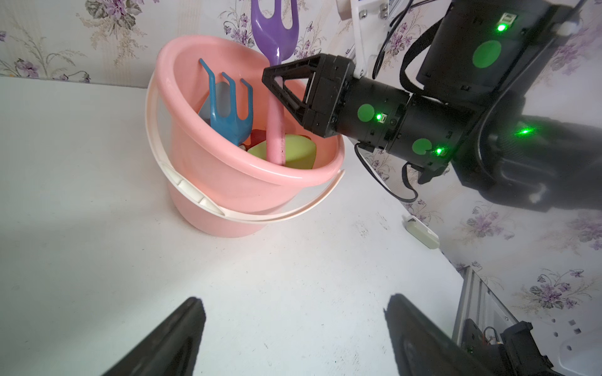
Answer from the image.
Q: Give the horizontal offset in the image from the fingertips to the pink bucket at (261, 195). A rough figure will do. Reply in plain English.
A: The arm's lateral step to align the jaws with the pink bucket at (261, 195) is 0.04 meters to the left.
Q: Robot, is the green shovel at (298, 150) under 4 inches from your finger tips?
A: no
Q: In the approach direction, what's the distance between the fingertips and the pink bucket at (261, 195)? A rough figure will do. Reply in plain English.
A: Measured along the approach axis, the fingertips are short of the pink bucket at (261, 195) by 0.12 meters.
